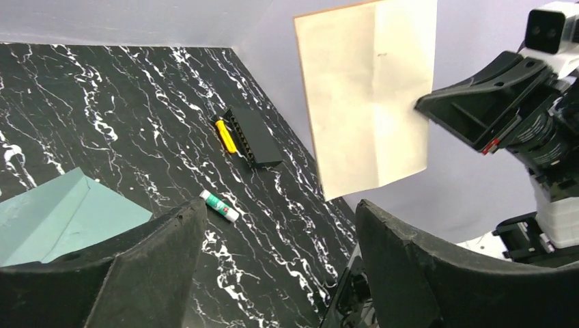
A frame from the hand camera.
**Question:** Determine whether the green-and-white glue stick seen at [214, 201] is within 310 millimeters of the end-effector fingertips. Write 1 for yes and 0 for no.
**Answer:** 0

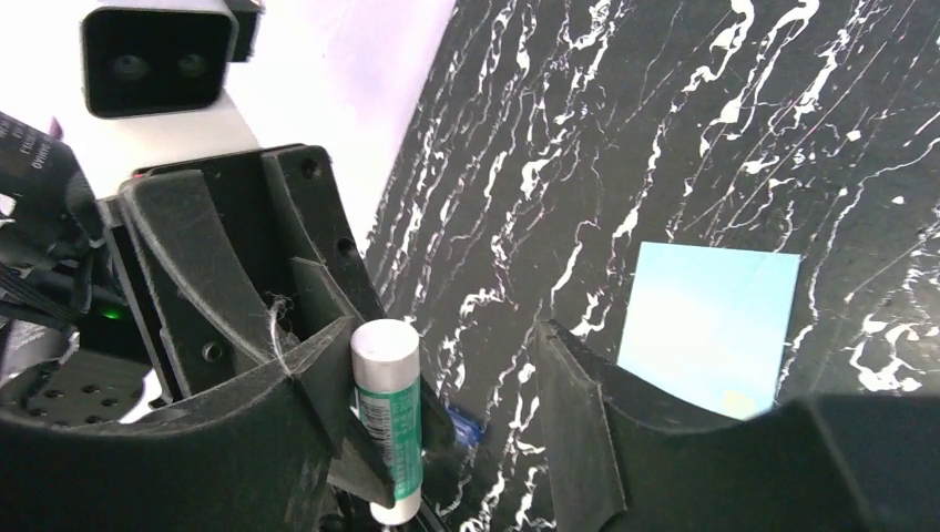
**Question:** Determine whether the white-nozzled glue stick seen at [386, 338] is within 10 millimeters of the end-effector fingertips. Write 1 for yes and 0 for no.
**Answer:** 0

